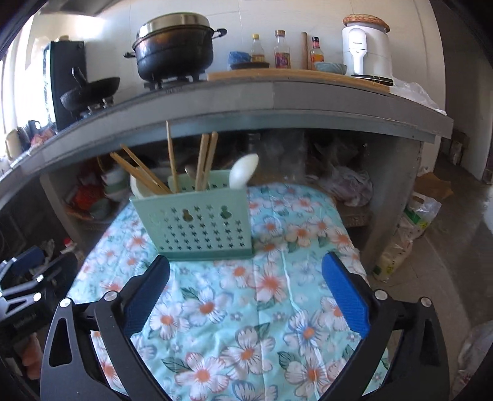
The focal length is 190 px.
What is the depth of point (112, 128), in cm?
34.9
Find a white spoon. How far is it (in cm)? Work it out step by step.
Location: (243, 169)
Edges: (231, 188), (253, 154)
Span in pixels = √((253 - 231)² + (188 - 154)²) = 40 px
Physical span ≈ 5.6 cm
Depth = focal length · physical span / span in pixels = 190 · 5.6 / 40 = 26.6 cm
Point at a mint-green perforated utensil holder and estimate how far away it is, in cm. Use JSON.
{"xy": [190, 224], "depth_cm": 28.4}
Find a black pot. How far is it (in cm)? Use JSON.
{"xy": [180, 50], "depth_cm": 39.5}
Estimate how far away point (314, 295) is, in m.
0.250
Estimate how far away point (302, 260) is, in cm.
30.1
